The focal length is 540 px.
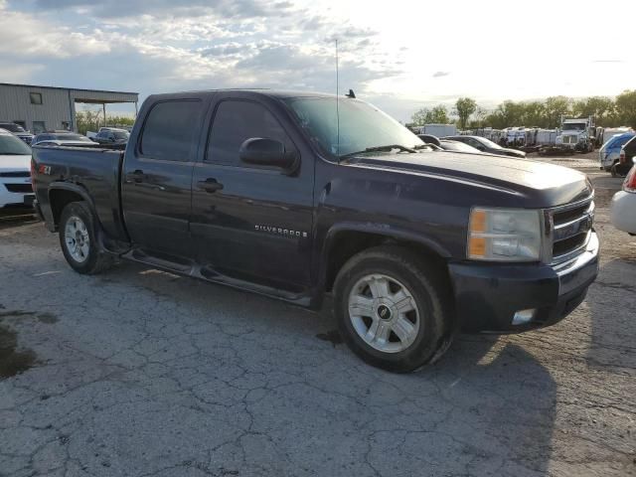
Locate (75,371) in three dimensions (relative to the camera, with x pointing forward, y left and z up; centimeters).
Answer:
(364, 164, -90)

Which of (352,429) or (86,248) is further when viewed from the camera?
(86,248)

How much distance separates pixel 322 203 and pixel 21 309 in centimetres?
307

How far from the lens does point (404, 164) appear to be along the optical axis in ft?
11.9

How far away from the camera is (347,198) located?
3572 mm

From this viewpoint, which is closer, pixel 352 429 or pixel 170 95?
pixel 352 429

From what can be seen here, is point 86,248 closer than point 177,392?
No

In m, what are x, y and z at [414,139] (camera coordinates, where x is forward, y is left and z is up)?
(4.77, -0.86, 0.88)

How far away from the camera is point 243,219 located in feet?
13.5

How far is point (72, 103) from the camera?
4991cm

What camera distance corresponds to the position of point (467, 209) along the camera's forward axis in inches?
123

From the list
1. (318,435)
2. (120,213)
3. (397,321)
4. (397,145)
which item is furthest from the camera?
(120,213)

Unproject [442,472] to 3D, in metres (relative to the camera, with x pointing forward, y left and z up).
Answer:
(2.59, -0.60, -1.13)

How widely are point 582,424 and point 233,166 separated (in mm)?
2954

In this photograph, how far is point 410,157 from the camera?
3.95m

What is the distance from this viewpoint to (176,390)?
3393mm

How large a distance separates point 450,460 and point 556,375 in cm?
131

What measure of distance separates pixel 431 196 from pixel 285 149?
116 cm

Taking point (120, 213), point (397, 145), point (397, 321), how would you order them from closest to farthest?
point (397, 321), point (397, 145), point (120, 213)

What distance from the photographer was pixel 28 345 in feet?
13.4

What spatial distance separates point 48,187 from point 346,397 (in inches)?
177

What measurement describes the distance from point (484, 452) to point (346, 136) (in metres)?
2.40

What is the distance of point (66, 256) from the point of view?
6.06 metres
